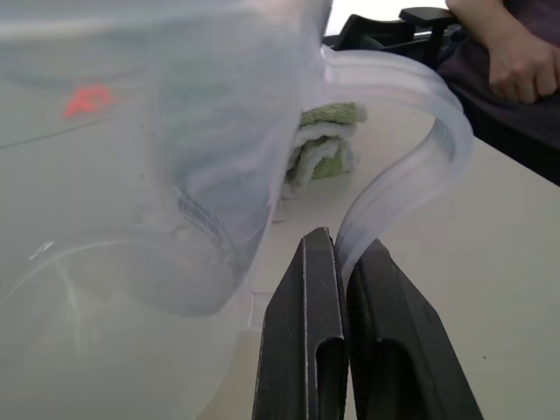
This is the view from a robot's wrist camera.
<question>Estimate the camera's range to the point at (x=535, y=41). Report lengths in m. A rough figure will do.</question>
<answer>around 0.57 meters</answer>
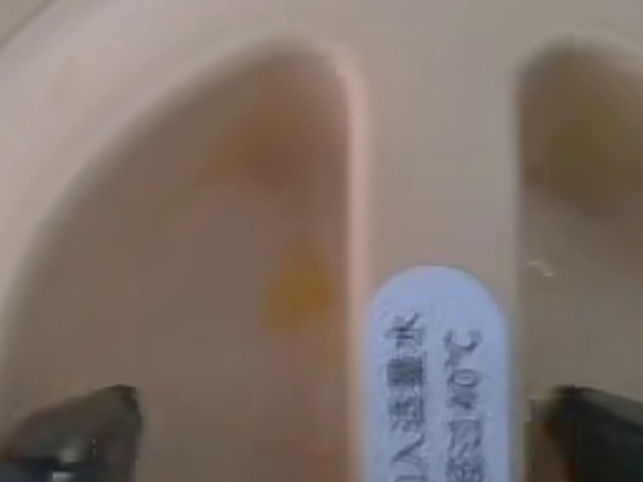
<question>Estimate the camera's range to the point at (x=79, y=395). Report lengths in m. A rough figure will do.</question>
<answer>around 0.11 meters</answer>
